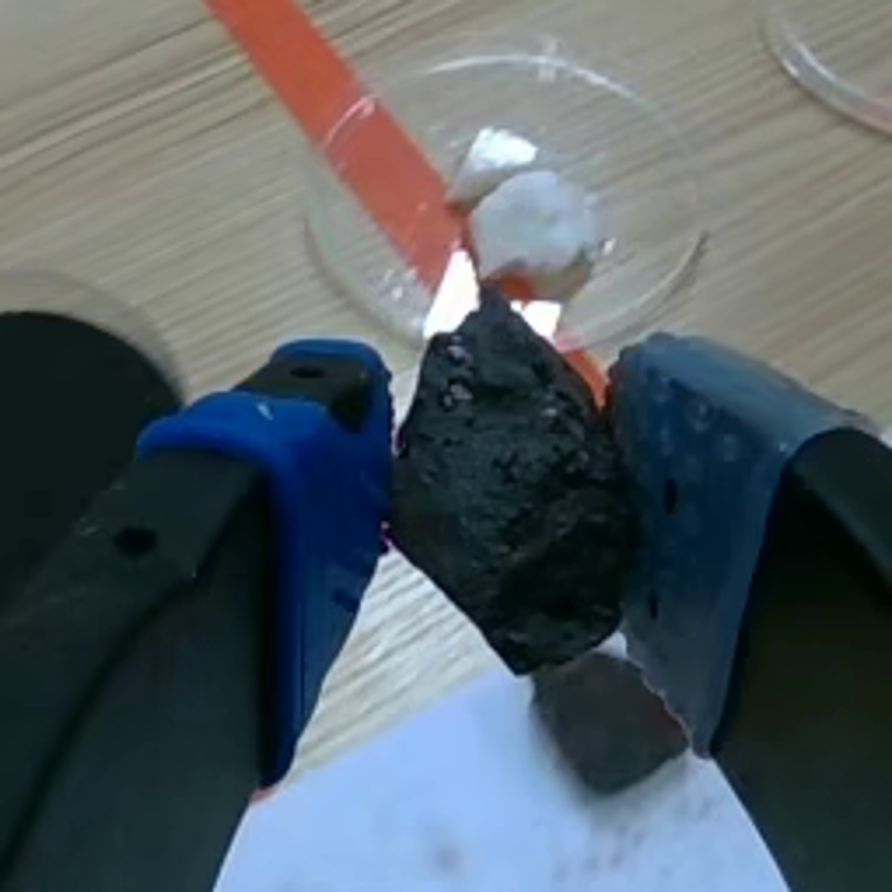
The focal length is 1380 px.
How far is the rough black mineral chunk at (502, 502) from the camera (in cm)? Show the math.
Actual size ≈ 2.3 cm
Edge pixels: (427, 572), (600, 414)
Apparent size = √((600 − 427)² + (572 − 414)²) = 234 px
Depth = focal length × actual size ÷ apparent size = 1380 × 2.3 ÷ 234 = 13.6 cm
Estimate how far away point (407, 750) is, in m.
0.246
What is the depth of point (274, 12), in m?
0.352
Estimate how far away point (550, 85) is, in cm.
33.4
